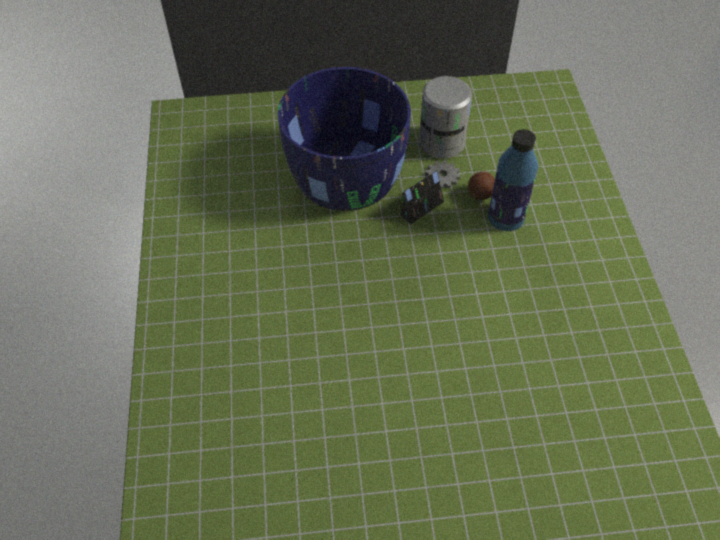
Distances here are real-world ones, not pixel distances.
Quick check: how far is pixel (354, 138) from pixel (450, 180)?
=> roughly 17.6 cm
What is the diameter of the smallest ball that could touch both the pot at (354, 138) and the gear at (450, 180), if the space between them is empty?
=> roughly 4.2 cm
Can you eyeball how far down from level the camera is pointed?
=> roughly 54°
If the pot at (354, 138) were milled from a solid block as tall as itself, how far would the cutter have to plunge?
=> roughly 12.8 cm
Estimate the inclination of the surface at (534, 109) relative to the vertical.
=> roughly 90°
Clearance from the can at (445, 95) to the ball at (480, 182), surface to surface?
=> roughly 6.4 cm
